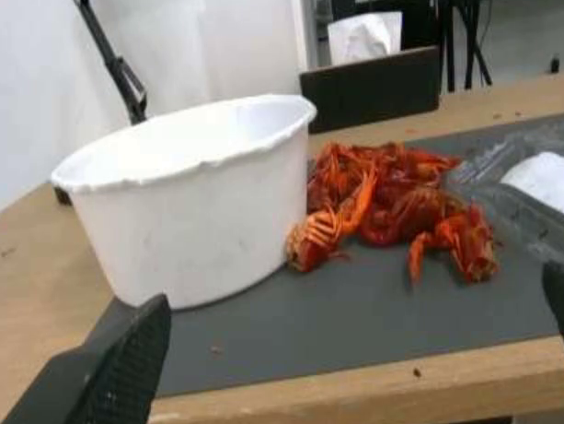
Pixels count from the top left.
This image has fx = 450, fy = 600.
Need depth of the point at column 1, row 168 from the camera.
approximately 99.9 cm
